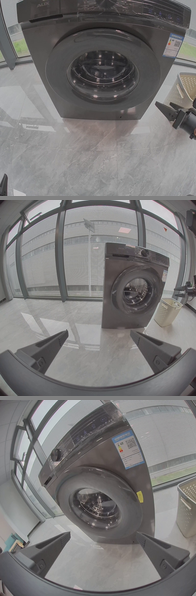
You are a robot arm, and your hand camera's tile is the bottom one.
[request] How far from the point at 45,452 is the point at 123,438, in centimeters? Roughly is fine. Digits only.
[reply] 165
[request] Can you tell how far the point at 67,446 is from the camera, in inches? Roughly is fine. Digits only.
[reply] 9
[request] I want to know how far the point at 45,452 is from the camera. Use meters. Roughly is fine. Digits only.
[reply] 1.07
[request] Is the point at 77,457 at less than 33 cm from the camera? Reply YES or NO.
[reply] YES
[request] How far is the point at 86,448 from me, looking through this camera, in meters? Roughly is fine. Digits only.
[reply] 0.21
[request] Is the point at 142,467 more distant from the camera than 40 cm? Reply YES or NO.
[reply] NO
